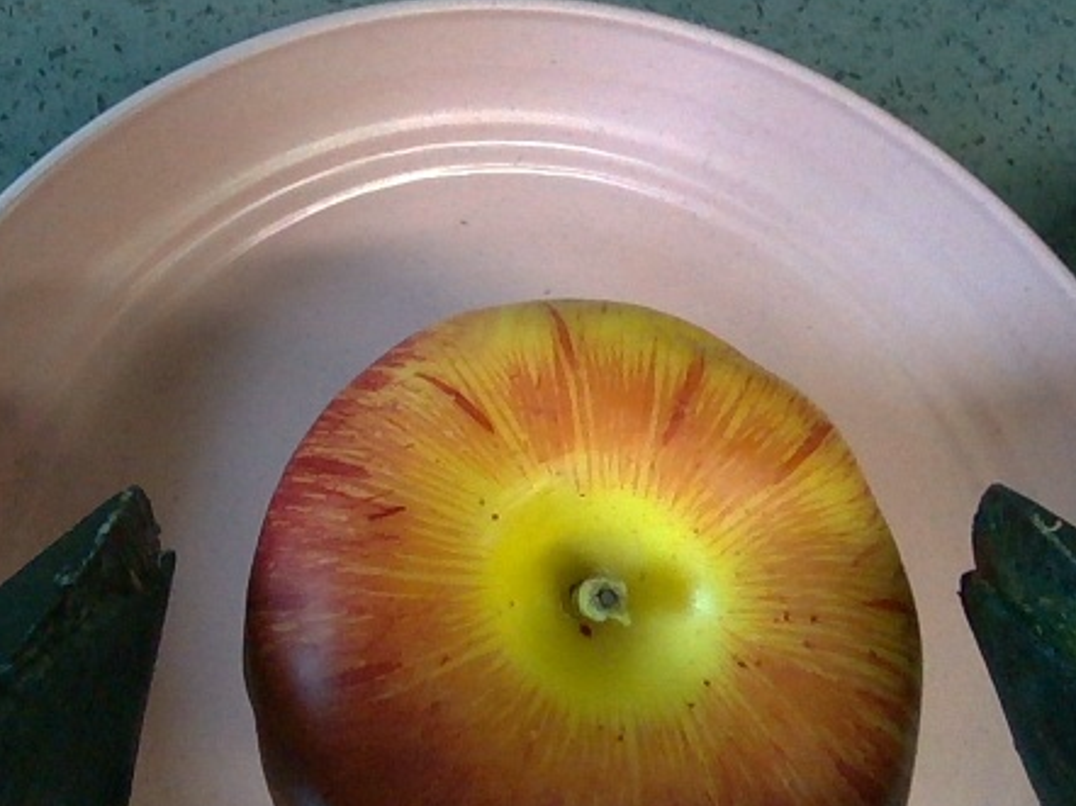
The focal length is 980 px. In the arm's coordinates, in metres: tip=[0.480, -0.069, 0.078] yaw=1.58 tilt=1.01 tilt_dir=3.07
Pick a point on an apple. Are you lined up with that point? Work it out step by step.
Apple: at (578, 597)
Where the gripper would land, going straight down: (547, 501)
Gap right in the image ≈ -0.001 m
Gap up in the image ≈ -0.012 m
Image right, in the arm's axes = (cos(yaw), sin(yaw)) = (cos(1.58), sin(1.58)) = (-0.009, 1.000)
Image up, in the arm's axes = (-sin(yaw), cos(yaw)) = (-1.000, -0.009)
Move = gap right × image right + gap up × image up = -0.001 × (-0.009, 1.000) + (-0.012) × (-1.000, -0.009) = (0.012, -0.001) m
Goal = tip + move = (0.480, -0.069) + (0.012, -0.001) = (0.492, -0.070) m
Length of the move = √(0.012² + (-0.001)²) = 0.012 m
Lined up (within 0.02 m)? 0.012 < 0.02, so yes
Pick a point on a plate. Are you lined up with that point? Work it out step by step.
Plate: at (152, 312)
Where the gripper would land, going straight down: (547, 501)
Gap right in the image ≈ -0.051 m
Gap up in the image ≈ 0.036 m
Image right, in the arm's axes = (cos(yaw), sin(yaw)) = (cos(1.58), sin(1.58)) = (-0.009, 1.000)
Image up, in the arm's axes = (-sin(yaw), cos(yaw)) = (-1.000, -0.009)
Move = gap right × image right + gap up × image up = -0.051 × (-0.009, 1.000) + 0.036 × (-1.000, -0.009) = (-0.036, -0.051) m
Goal = tip + move = (0.480, -0.069) + (-0.036, -0.051) = (0.444, -0.120) m
Length of the move = √((-0.036)² + (-0.051)²) = 0.062 m
Lined up (within 0.02 m)? 0.062 ≥ 0.02, so no
